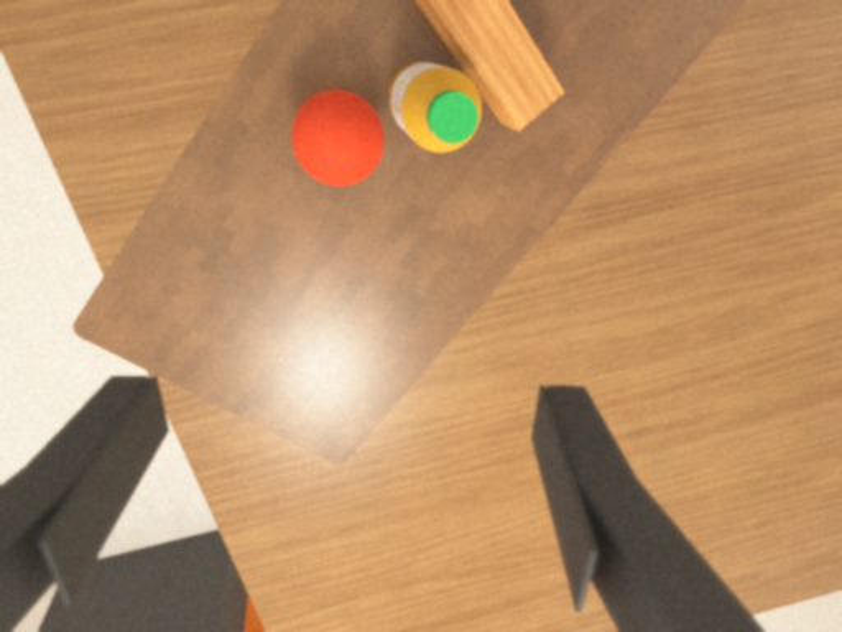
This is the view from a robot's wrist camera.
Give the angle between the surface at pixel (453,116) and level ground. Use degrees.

0

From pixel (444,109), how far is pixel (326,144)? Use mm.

89

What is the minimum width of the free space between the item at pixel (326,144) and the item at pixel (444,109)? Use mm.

12

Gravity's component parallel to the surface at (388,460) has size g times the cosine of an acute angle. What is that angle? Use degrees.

90

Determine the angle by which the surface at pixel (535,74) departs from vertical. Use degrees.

90

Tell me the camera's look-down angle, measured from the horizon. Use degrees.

62

